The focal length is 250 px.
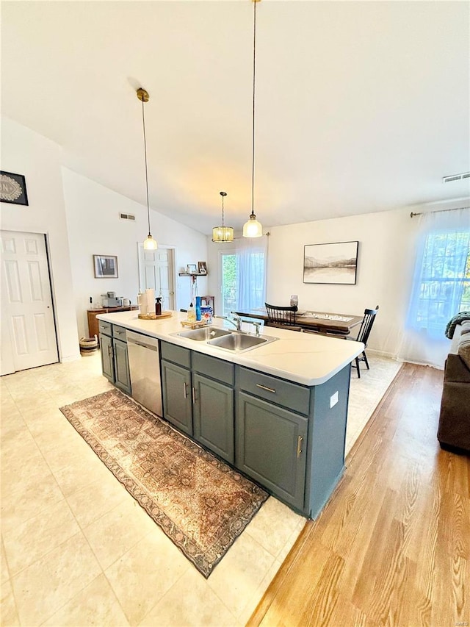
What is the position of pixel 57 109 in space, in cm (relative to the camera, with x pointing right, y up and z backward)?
(-206, 237, -292)

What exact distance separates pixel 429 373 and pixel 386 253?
1.92m

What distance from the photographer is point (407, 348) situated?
4.06m

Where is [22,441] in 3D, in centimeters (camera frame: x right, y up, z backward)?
(-180, -108, -212)

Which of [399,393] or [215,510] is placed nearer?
[215,510]

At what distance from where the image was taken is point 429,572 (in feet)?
3.99

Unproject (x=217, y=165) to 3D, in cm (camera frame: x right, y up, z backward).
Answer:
(-25, 202, -343)

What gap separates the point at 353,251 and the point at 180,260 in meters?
3.93

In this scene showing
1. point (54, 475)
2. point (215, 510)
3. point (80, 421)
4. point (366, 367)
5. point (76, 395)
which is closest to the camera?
point (215, 510)

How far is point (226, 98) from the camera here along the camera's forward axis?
7.73 ft

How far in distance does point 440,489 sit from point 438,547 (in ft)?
1.58

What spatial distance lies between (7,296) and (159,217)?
3.34 meters

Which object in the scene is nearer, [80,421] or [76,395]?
[80,421]

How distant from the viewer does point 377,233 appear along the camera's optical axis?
13.6 ft

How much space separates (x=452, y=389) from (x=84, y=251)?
5.55 m

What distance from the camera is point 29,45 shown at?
7.18 feet

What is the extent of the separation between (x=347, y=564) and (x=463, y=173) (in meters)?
3.79

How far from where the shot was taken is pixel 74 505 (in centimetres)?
156

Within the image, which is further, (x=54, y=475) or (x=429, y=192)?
(x=429, y=192)

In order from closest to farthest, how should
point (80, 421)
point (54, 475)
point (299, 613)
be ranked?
point (299, 613) < point (54, 475) < point (80, 421)

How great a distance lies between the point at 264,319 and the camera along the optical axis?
152 inches

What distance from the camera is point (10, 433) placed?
2.22 metres

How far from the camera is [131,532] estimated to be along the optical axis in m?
1.40
